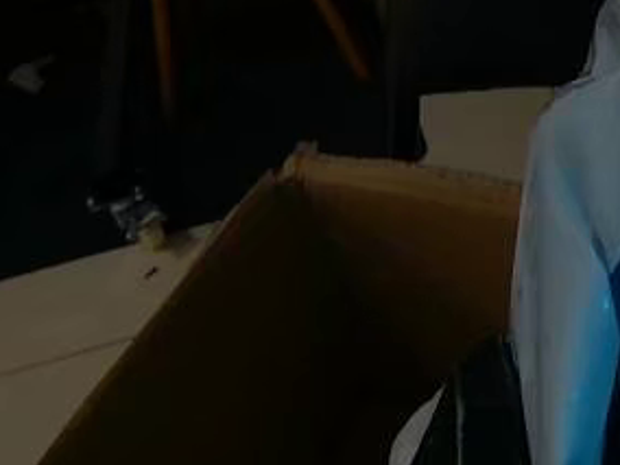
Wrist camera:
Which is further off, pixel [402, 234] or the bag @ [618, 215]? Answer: Pixel [402, 234]
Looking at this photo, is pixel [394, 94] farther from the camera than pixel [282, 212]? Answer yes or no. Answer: Yes
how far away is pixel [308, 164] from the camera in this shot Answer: Roughly 42.0 centimeters
